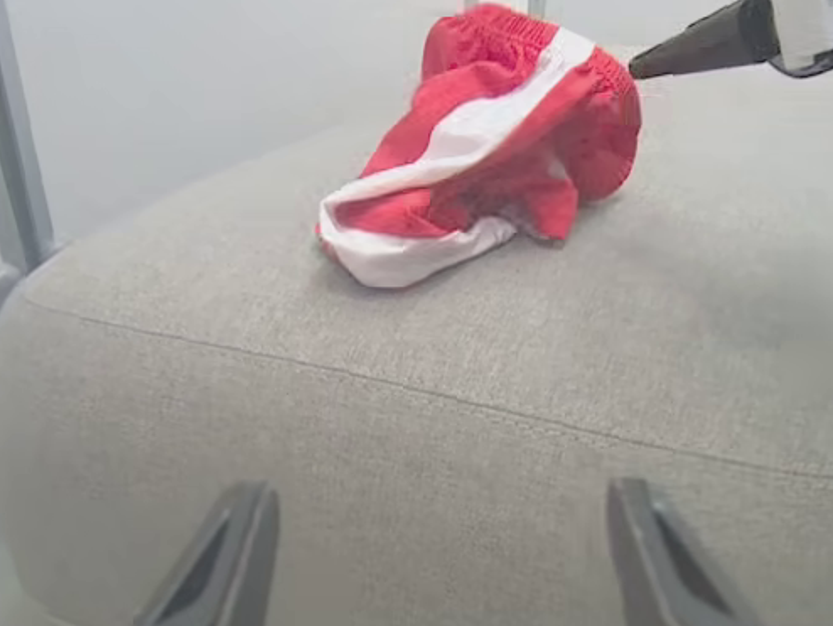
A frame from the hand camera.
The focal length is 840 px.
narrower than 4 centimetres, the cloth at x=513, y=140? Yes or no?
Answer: no
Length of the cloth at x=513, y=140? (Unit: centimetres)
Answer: about 15.4 centimetres
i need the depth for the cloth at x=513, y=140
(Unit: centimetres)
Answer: about 39.9 centimetres
